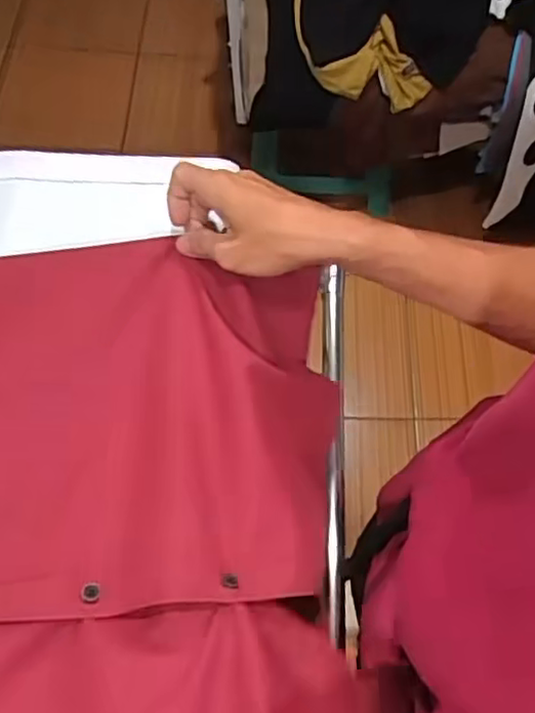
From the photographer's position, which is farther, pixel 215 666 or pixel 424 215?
pixel 424 215

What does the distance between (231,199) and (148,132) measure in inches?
63.67

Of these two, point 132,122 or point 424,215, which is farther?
point 132,122

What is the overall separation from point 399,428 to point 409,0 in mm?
923

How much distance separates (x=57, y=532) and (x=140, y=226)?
10.65 inches

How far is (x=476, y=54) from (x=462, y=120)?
13.6cm

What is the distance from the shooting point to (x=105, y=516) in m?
0.462

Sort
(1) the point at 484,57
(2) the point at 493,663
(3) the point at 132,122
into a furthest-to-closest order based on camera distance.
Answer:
(3) the point at 132,122 > (1) the point at 484,57 > (2) the point at 493,663

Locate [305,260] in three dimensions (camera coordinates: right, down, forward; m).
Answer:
(0.029, -0.069, 0.468)

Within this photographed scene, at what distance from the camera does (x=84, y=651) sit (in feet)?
1.377

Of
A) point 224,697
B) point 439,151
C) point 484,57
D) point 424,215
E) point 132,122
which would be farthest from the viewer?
point 132,122

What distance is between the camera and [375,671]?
0.492 m

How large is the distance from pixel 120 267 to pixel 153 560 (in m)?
0.219

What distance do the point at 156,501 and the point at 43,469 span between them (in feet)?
0.274

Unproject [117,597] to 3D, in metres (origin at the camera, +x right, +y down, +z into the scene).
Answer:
(-0.090, 0.146, 0.434)

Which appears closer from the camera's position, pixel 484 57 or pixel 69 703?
pixel 69 703

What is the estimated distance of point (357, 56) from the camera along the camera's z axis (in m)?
1.211

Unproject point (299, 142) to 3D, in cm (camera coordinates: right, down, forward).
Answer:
(7.5, -47.0, 142.8)

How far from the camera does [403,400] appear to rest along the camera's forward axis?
152.1 centimetres

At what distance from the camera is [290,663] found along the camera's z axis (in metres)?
0.424

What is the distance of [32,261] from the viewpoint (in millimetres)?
531

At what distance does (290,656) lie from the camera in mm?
429

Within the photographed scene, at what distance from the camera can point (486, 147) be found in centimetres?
138.4
